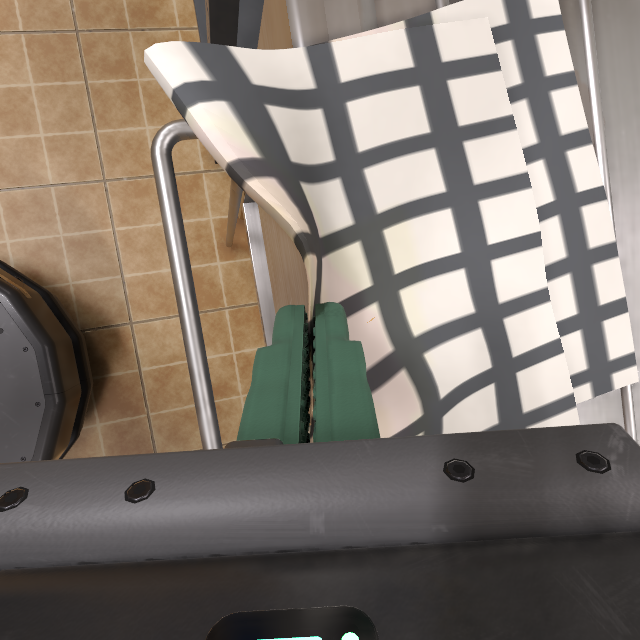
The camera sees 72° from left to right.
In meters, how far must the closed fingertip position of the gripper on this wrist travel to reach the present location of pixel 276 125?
0.081

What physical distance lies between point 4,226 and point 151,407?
518 millimetres

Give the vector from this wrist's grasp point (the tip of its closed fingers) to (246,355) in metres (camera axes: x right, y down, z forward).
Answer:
(-0.181, 0.086, 0.938)

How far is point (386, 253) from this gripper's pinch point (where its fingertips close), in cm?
7.3

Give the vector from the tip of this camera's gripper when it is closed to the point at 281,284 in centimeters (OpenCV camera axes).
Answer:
(-3.4, -3.7, 26.2)

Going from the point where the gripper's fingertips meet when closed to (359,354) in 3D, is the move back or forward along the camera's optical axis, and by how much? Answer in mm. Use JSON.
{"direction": "back", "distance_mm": 39}

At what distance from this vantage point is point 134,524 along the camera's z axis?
0.064 m

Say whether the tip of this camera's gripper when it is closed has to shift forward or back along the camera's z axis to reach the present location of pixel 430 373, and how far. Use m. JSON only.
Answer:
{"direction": "forward", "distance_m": 0.044}

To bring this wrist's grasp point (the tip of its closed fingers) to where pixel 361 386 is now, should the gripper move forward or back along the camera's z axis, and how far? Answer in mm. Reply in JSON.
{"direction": "back", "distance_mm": 53}

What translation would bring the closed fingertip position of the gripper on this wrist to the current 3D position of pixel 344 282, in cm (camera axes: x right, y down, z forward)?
(1.4, -2.0, 3.4)

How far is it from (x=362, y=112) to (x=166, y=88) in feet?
0.320

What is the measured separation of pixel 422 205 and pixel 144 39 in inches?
43.14

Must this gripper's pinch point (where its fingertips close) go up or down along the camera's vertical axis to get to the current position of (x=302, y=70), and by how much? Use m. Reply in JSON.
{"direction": "up", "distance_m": 0.115}

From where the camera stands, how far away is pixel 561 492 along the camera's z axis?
0.209 feet

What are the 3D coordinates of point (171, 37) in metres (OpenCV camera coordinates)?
(-0.350, -0.666, 1.036)

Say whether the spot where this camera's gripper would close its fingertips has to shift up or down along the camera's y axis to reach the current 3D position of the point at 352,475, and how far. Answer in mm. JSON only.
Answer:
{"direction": "down", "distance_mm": 22}

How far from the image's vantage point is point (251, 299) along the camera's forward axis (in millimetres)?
1099

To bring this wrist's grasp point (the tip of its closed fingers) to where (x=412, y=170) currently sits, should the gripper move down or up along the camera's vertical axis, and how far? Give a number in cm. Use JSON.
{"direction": "up", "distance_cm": 7.9}

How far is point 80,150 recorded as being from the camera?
39.46 inches

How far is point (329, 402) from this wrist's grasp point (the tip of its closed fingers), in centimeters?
6.1
